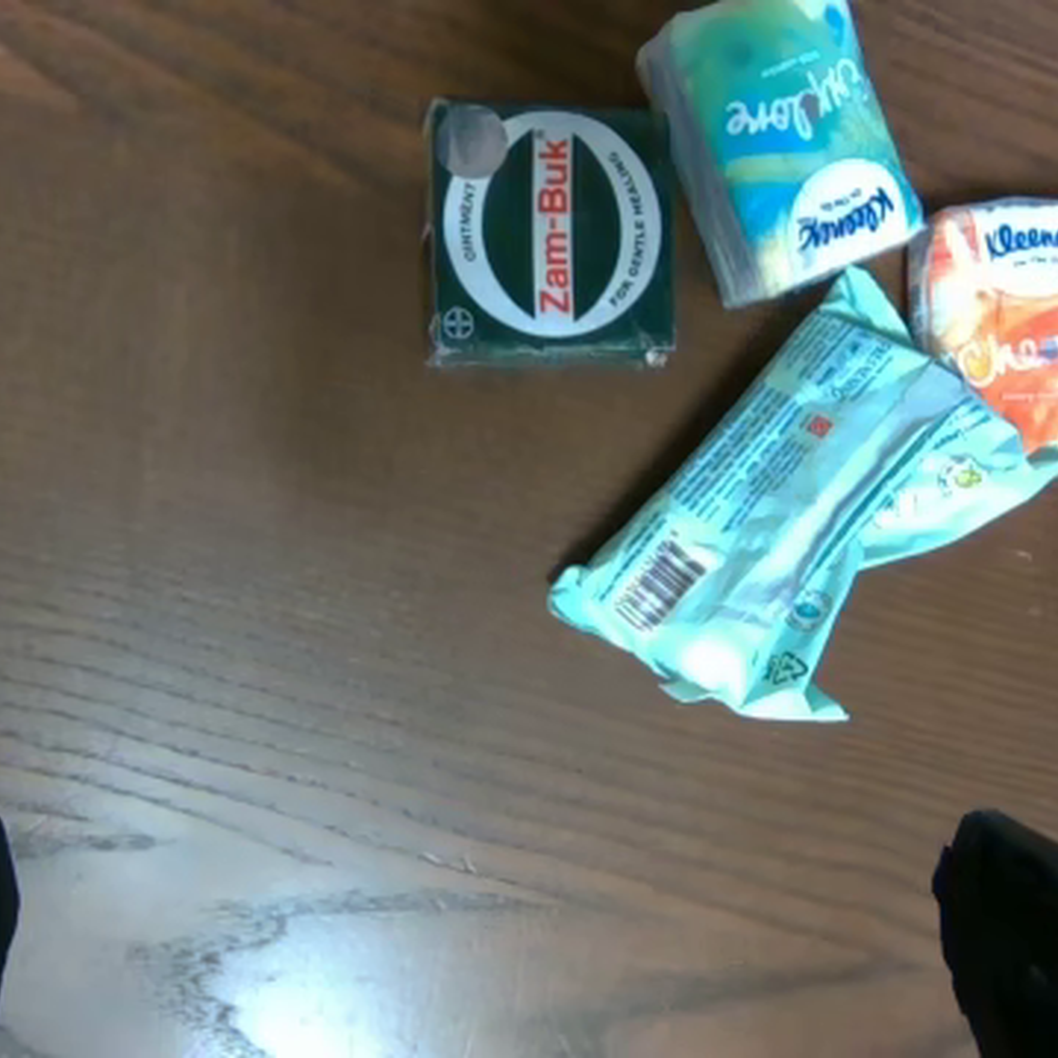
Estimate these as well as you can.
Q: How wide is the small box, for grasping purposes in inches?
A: 2.4
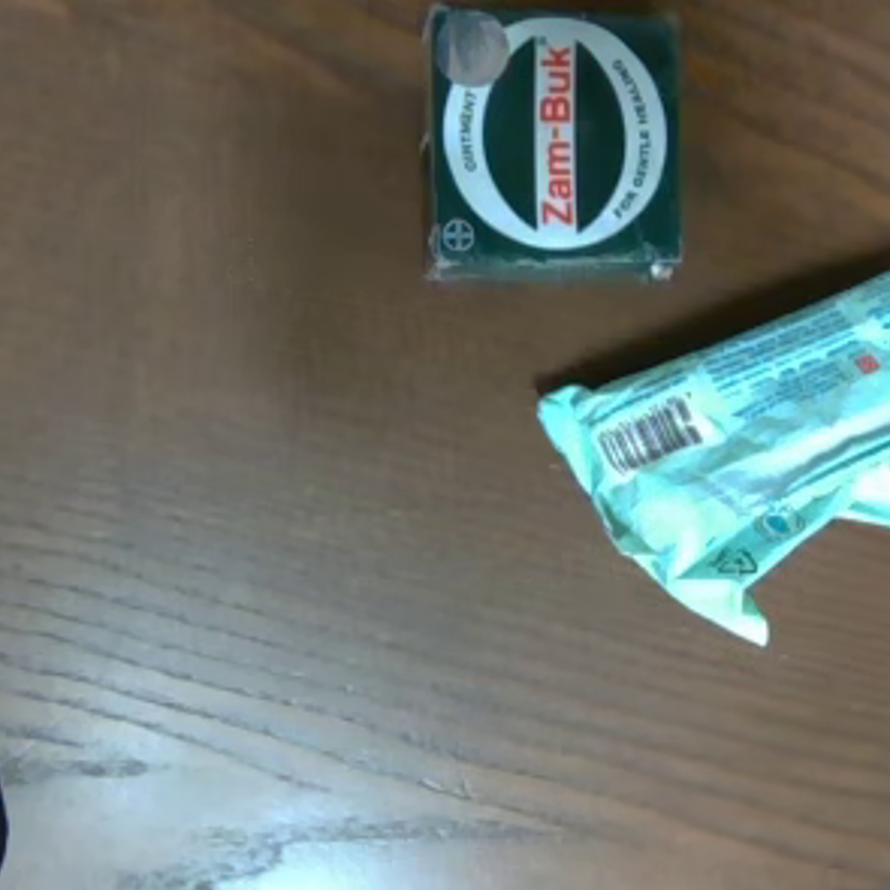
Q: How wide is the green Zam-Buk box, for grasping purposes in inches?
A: 2.4
